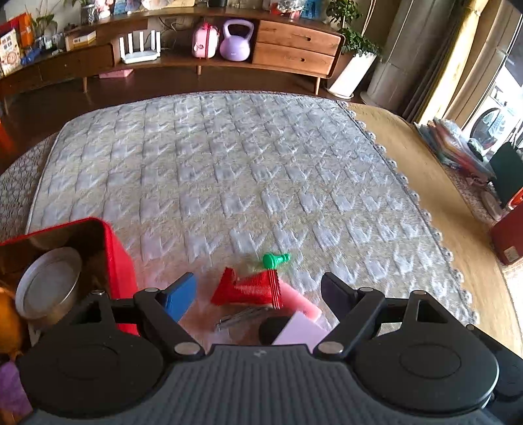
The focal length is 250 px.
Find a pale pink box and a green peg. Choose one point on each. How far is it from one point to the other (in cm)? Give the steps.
Pale pink box: at (299, 332), depth ≈ 17.1 cm
Green peg: at (275, 259), depth ≈ 21.7 cm
Difference across the image ≈ 5.3 cm
Depth difference = 21.7 - 17.1 = 4.6 cm
Total distance = √(difference across the image² + depth difference²) = √(5.3² + 4.6²) = 7.0 cm
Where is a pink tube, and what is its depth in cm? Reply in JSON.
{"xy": [302, 302], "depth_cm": 19.3}
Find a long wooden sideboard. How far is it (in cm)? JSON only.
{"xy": [226, 63], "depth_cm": 122.2}
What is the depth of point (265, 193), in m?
0.272
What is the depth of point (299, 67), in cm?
128.6
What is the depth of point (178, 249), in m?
0.217
